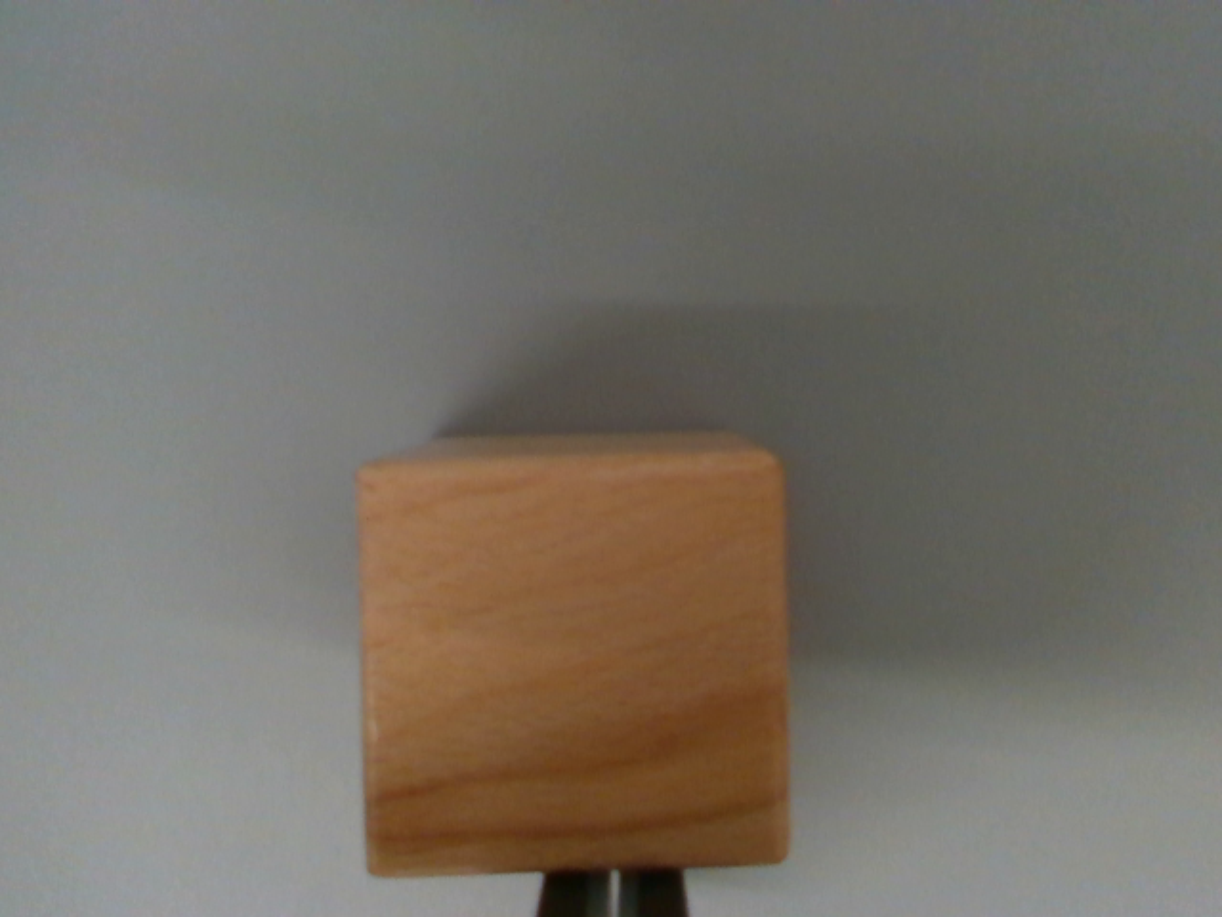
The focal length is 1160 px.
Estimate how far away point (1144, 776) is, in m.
0.160
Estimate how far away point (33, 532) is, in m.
0.157
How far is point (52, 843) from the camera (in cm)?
16.1
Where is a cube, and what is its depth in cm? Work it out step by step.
Pixel: (575, 673)
Endpoints: (363, 658), (785, 648)
Apparent span = √((785 − 363)² + (658 − 648)²) = 422 px
True span ≈ 4.1 cm
Distance from the camera = focal length × true span ÷ apparent span = 1160 × 4.1 ÷ 422 = 11.3 cm
